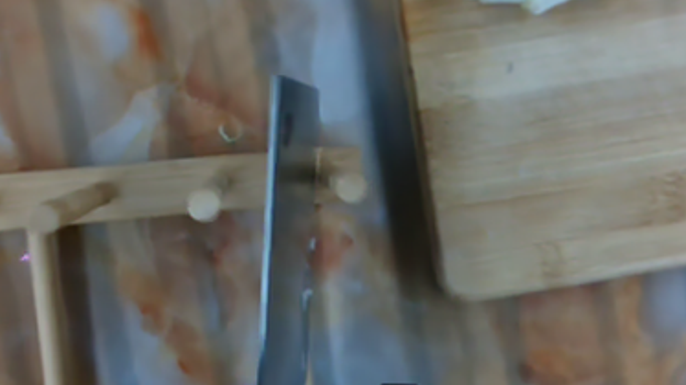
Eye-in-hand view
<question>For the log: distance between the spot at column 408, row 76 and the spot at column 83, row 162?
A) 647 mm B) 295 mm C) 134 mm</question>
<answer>C) 134 mm</answer>
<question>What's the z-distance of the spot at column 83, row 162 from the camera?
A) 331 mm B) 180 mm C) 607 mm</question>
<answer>A) 331 mm</answer>
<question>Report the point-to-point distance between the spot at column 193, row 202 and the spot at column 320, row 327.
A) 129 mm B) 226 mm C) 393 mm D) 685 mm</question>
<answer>A) 129 mm</answer>
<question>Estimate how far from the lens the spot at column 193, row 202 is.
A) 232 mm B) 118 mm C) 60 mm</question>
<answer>A) 232 mm</answer>
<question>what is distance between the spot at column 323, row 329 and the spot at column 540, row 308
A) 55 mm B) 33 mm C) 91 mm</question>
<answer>C) 91 mm</answer>
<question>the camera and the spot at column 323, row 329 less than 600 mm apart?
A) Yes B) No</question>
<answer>A) Yes</answer>
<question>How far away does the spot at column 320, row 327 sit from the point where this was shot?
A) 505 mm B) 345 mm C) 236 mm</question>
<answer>B) 345 mm</answer>
